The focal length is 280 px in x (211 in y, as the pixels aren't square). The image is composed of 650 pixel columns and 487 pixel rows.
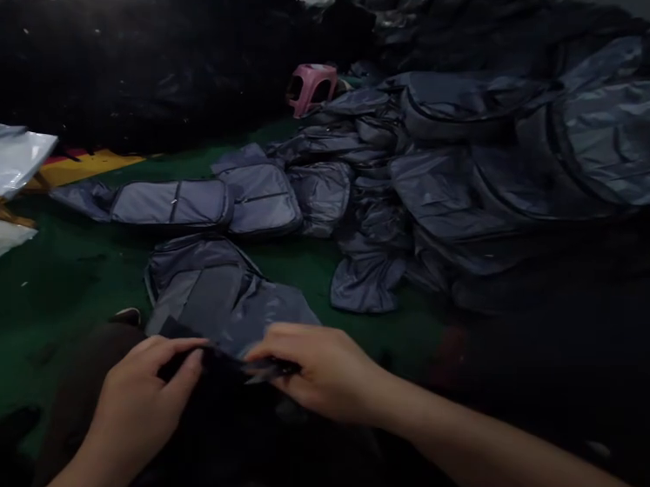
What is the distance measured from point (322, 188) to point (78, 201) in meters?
1.070

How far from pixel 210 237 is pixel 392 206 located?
797 mm

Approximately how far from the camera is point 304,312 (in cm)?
41.1

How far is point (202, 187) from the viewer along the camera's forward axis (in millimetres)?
1077

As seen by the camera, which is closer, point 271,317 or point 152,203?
point 271,317

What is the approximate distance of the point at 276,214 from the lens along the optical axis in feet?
3.683

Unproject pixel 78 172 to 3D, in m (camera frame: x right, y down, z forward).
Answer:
(-1.312, -0.503, 1.155)

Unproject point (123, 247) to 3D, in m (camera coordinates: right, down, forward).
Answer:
(-0.764, 0.030, 0.904)

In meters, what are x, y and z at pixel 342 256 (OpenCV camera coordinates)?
(0.066, 0.072, 1.262)

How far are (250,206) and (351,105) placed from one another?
896 mm

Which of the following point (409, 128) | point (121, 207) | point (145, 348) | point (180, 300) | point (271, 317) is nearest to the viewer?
point (145, 348)

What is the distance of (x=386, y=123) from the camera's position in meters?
1.327

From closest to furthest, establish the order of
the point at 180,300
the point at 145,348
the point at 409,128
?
the point at 145,348, the point at 180,300, the point at 409,128

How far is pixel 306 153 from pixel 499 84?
0.799m

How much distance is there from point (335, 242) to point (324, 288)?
0.871 ft

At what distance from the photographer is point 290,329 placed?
0.855 ft

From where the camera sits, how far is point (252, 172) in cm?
121.8

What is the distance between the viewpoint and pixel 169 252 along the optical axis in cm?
87.9

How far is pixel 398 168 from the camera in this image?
116.1cm

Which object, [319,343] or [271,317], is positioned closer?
[319,343]

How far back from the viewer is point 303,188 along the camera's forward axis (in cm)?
129.1

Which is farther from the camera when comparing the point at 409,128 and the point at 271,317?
the point at 409,128

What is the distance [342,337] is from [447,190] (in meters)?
1.013
